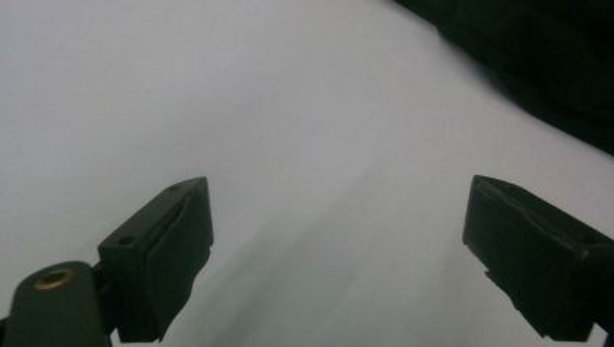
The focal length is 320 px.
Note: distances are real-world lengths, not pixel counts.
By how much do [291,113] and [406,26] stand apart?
125 mm

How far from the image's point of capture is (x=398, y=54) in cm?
21.4

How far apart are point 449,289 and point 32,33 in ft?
0.87

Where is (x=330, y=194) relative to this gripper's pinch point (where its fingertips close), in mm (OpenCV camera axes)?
(2, 3, 38)

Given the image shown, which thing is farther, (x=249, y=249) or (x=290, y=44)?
(x=290, y=44)

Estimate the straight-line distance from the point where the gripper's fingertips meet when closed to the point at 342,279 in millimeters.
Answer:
41

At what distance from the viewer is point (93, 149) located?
0.492 ft

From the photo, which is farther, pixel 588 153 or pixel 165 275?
pixel 588 153

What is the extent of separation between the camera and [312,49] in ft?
0.68

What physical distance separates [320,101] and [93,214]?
0.13m

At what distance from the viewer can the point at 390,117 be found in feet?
0.59

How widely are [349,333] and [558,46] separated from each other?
0.617ft

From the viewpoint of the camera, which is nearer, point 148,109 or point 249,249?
point 249,249

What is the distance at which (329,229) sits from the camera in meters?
0.14

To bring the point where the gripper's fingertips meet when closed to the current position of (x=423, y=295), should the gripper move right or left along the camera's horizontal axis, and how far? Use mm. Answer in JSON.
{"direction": "right", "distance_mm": 39}

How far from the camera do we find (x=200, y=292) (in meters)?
0.12

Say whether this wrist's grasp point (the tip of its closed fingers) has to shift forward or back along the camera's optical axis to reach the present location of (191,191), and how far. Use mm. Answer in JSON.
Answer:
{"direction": "back", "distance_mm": 29}

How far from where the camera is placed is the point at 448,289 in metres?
0.13

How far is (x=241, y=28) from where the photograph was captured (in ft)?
0.69

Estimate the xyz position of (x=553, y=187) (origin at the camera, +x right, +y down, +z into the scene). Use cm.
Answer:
(13.3, 0.7, 16.8)

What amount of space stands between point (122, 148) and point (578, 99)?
24.7 centimetres

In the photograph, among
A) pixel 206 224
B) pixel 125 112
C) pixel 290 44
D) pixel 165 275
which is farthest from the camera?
pixel 290 44

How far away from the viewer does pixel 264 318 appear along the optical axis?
4.71 inches

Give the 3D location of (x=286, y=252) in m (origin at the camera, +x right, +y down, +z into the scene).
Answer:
(-0.009, 0.034, 0.134)

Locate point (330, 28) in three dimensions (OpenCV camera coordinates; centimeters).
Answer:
(1.7, -10.3, 22.0)

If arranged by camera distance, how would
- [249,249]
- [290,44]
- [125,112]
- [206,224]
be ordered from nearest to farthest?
[206,224] → [249,249] → [125,112] → [290,44]

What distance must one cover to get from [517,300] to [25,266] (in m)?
0.17
